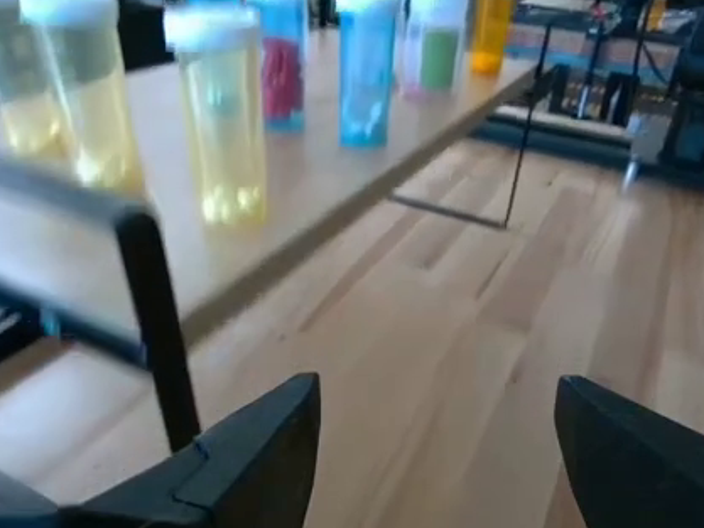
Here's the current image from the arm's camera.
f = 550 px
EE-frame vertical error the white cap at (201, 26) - 0.076m up
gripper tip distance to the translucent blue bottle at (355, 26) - 0.180m
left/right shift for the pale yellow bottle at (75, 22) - 0.108m to the left
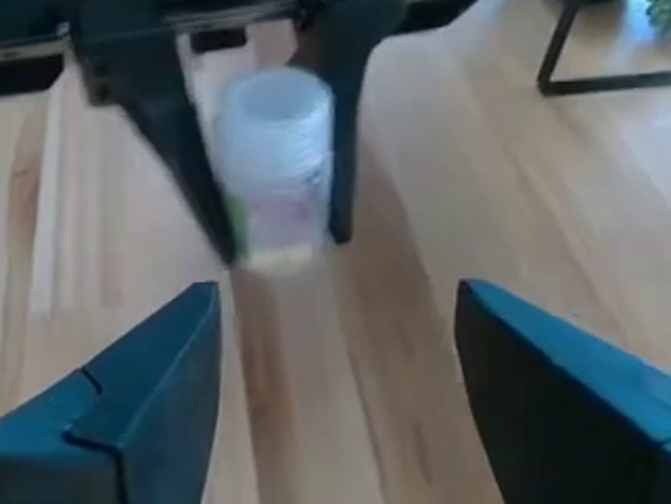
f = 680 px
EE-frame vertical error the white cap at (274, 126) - 0.009m up
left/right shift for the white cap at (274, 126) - 0.014m to the left
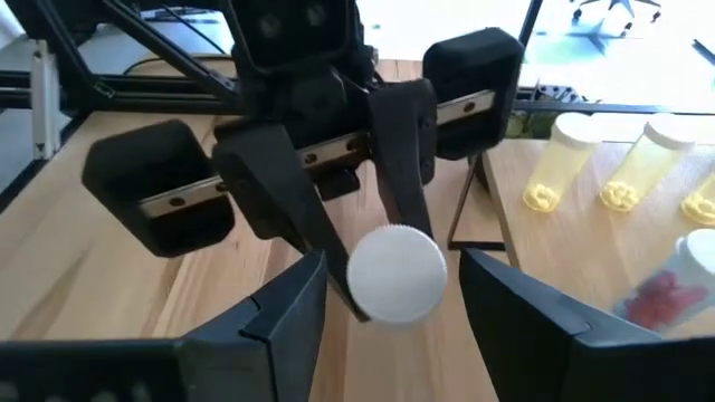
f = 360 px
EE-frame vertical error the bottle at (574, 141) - 0.018m up
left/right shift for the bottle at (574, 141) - 0.103m to the right
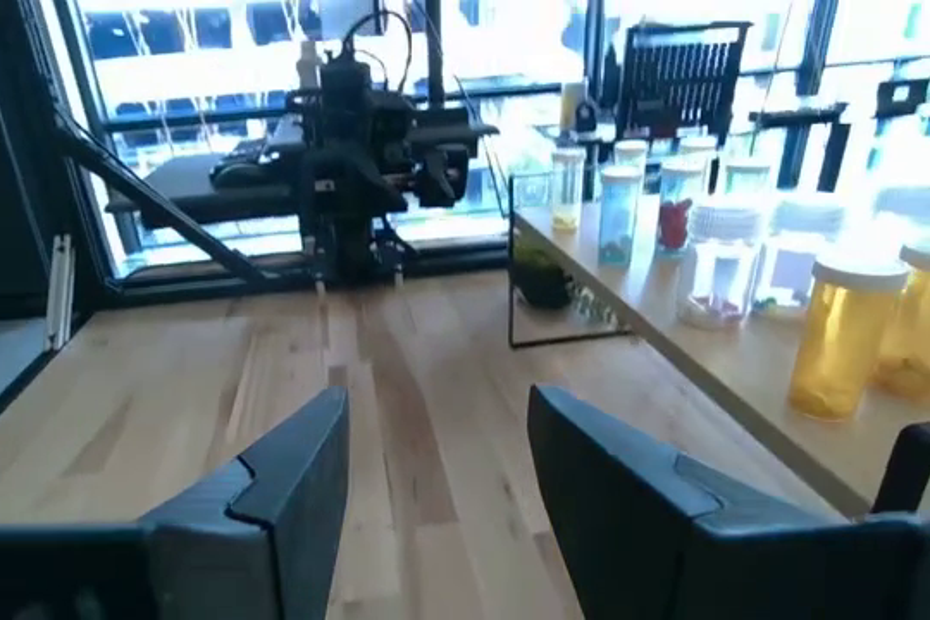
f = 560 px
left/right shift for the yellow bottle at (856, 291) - 0.149m to the right
